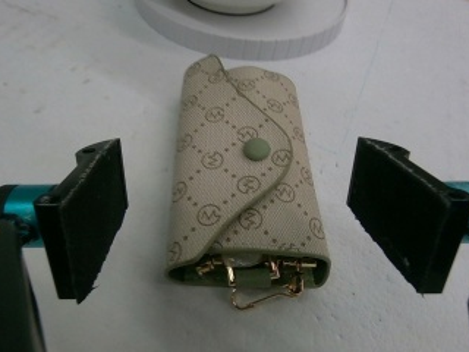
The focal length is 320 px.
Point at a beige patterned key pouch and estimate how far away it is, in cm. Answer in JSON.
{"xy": [248, 242], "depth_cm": 10.7}
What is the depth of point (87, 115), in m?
0.17
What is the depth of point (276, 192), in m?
0.12
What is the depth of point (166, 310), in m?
0.12
